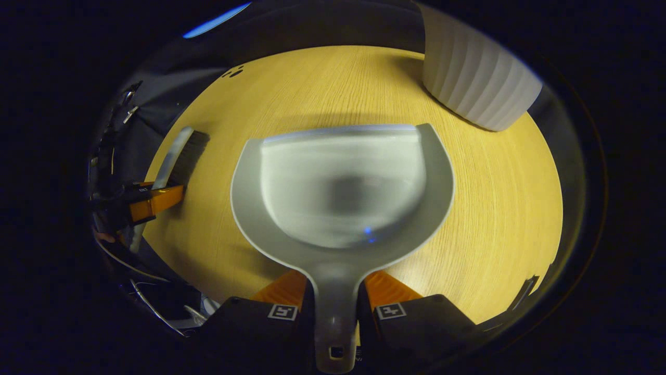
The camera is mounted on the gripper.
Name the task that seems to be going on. sweeping up small bits
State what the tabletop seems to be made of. light wood or wood laminate
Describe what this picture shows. A gripper with orange fingers holds a pale grey dustpan by its handle over a light wooden table, with another orange-fingered gripper holding a brush-like tool on the left, a few small dark bits at the far left, and a ribbed whitish container at the upper right.
Give me the range from the camera to the dustpan at [343, 193]. I need it in inches. 6.4 inches
